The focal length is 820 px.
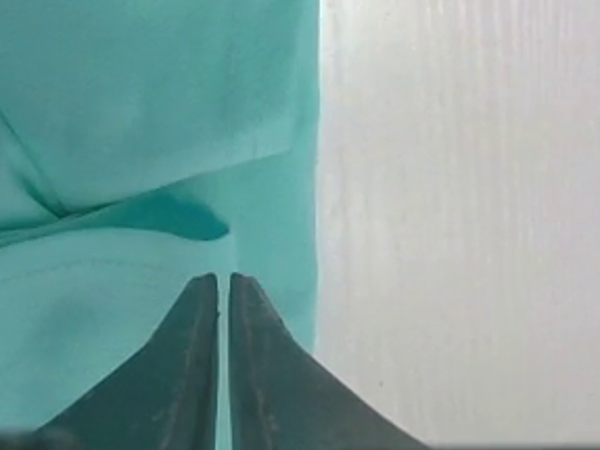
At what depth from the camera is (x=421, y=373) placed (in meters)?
0.277

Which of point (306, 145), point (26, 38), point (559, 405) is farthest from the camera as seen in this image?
point (559, 405)

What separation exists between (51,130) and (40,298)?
0.140 ft

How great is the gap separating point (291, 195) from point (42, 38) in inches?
3.26

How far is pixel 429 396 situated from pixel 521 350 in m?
0.035

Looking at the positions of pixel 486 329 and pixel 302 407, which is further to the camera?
pixel 486 329

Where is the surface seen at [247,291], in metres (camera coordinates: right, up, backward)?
(-0.009, -0.011, -0.133)

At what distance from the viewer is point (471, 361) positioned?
281 millimetres

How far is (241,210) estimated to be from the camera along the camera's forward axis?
0.216 meters

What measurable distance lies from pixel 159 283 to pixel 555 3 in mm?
140

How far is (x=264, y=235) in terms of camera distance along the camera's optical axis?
0.740 feet

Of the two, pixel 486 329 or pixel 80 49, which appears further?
pixel 486 329

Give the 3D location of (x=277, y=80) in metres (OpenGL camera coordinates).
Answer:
(-0.006, 0.037, -0.206)

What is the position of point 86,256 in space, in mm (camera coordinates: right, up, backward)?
(-53, -8, -199)

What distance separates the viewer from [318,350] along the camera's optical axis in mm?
263

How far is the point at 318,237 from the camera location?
248 millimetres

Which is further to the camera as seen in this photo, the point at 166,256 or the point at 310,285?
the point at 310,285

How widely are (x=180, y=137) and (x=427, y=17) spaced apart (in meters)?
0.083

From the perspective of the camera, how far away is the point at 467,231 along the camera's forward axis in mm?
262

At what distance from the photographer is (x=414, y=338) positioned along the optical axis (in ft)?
0.891

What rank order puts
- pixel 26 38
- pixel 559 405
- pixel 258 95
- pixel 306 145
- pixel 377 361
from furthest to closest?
1. pixel 559 405
2. pixel 377 361
3. pixel 306 145
4. pixel 258 95
5. pixel 26 38

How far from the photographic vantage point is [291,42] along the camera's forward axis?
207 mm
